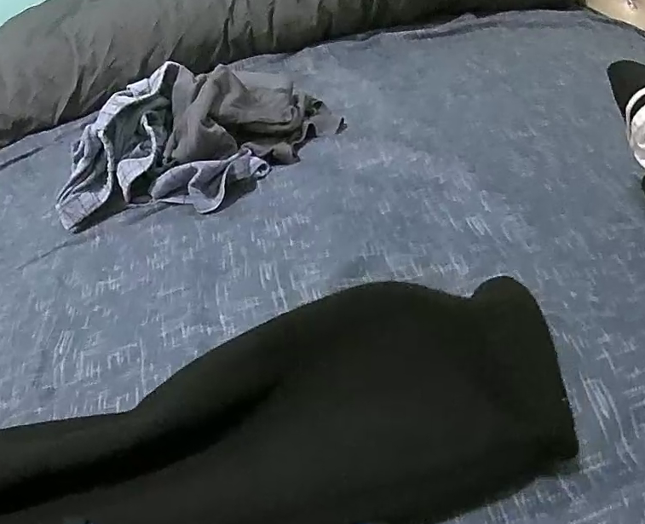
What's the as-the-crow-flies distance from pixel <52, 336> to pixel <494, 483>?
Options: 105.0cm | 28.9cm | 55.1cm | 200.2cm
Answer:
28.9cm
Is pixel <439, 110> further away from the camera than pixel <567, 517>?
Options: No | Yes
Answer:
Yes
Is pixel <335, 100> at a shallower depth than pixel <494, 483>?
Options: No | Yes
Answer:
No
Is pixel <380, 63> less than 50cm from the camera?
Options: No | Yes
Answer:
No
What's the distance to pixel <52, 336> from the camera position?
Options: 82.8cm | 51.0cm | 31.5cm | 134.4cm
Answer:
31.5cm
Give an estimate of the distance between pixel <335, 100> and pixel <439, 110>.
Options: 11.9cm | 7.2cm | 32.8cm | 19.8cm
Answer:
11.9cm
